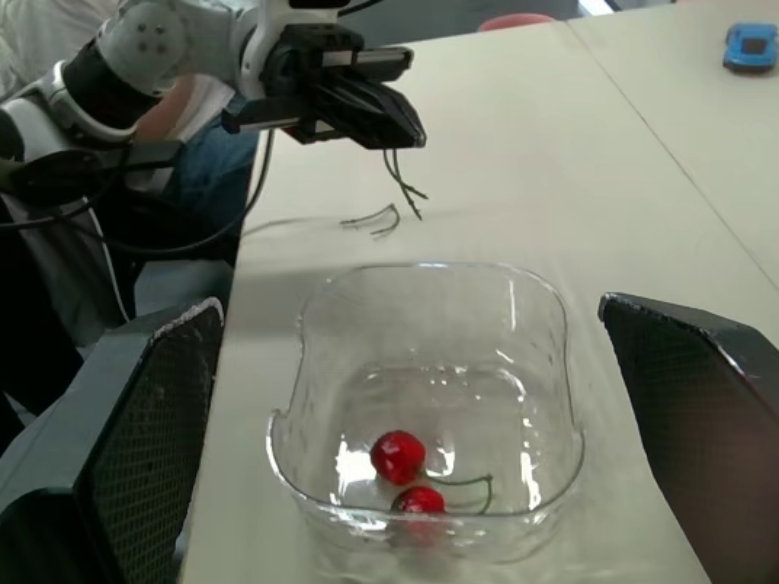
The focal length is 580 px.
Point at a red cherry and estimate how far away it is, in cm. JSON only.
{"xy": [398, 455], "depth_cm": 31.4}
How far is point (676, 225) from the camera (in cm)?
44.3
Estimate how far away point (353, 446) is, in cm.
34.8
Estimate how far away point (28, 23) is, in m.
0.86
